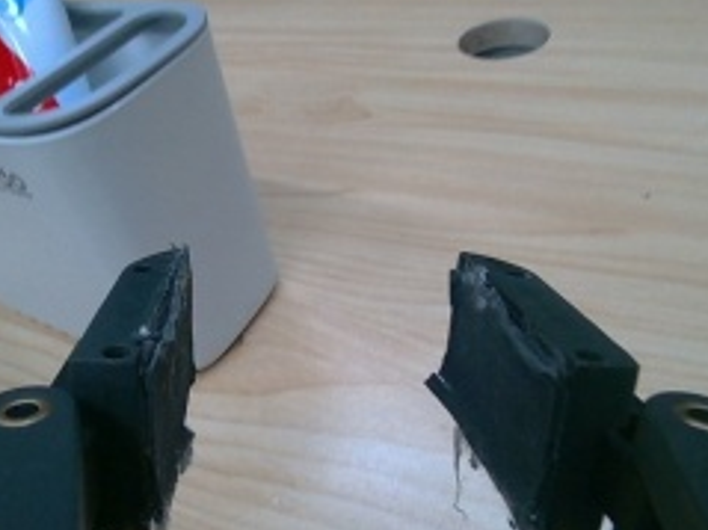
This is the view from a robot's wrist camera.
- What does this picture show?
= It shows the two dark jaws of a gripper open over a light wooden surface, with a pale slotted holder at the left.
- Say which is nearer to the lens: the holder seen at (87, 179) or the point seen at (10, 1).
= holder
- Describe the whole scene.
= Two worn black gripper jaws reach in from the bottom of the view over a light wood-grain surface. A pale grey container with a slotted top stands on the left, with something red, white and blue inside it. A round hole is cut into the surface near the top right.
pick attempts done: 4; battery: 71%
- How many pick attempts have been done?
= 4 pick attempts have been done.
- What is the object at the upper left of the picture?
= A pale grey slotted holder
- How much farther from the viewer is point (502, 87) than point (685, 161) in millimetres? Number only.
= 66
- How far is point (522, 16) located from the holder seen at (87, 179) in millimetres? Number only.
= 317
